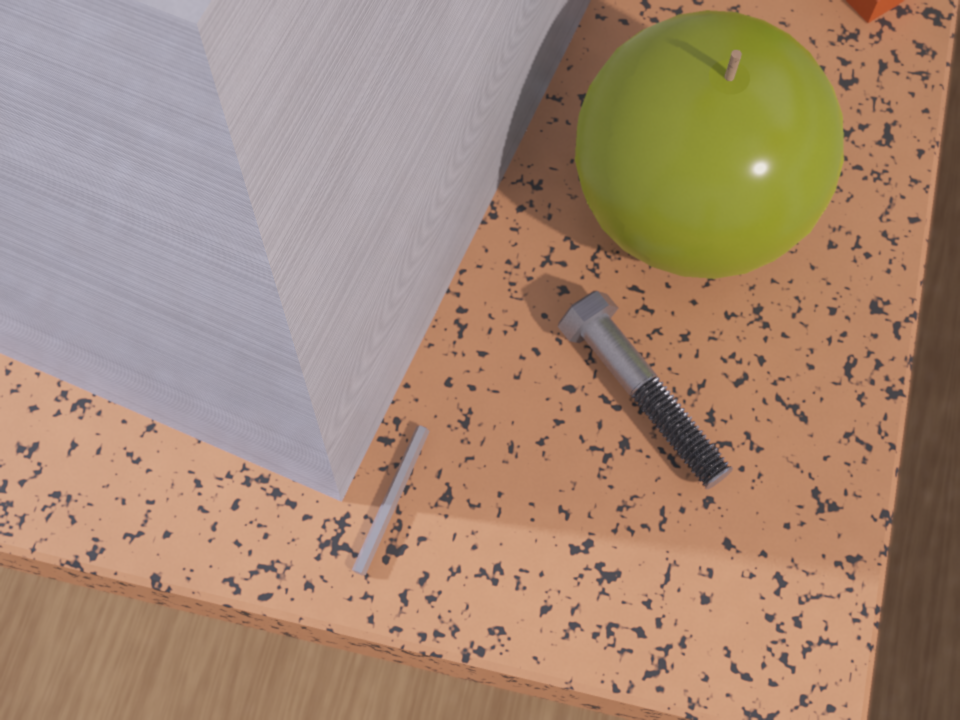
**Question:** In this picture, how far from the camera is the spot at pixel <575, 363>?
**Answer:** 39.7 cm

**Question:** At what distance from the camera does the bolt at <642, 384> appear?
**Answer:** 38.2 cm

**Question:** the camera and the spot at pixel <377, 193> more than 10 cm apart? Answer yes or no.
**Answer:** yes

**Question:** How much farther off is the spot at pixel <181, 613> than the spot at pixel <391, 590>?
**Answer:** 63.4 cm

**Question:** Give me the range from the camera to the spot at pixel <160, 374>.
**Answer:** 34.1 cm

